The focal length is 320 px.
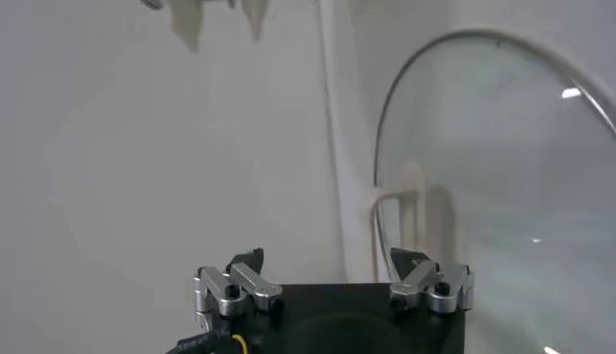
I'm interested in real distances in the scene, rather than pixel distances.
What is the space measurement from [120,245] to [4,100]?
294mm

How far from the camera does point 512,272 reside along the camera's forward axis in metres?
0.194

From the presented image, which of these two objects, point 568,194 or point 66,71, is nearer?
point 568,194

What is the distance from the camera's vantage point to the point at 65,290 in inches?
21.88

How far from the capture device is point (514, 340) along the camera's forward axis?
0.656ft

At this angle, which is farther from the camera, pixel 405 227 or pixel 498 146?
pixel 405 227

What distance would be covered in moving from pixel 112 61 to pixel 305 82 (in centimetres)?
32.4

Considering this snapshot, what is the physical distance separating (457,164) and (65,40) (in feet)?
2.000

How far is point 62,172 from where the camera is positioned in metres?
0.529

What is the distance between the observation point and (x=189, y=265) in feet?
1.913

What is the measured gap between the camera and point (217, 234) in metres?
0.583

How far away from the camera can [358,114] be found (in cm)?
43.4

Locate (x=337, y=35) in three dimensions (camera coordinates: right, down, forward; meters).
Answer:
(0.040, -0.222, 0.482)

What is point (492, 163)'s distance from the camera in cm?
19.9

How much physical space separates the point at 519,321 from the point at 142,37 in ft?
2.019

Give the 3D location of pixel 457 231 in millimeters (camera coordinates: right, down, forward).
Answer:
(114, 40, 245)

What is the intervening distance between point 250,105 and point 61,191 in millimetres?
355

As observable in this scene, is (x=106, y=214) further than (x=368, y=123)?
Yes

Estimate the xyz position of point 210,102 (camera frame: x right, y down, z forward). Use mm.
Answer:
(-176, -135, 551)

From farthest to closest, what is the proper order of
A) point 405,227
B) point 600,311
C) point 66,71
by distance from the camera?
point 66,71 > point 405,227 > point 600,311

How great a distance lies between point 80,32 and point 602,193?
0.667 m

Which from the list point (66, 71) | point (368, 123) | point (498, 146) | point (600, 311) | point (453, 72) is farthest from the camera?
point (66, 71)

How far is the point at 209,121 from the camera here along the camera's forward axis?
55.5 centimetres
